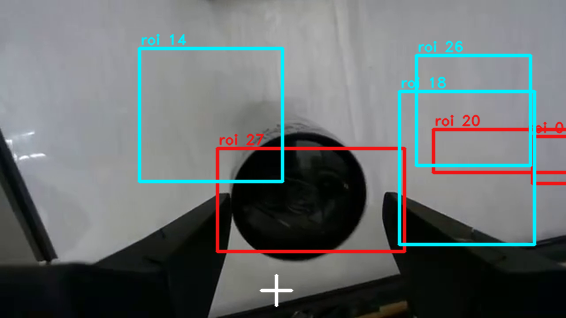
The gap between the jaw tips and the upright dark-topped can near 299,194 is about 0.6cm.
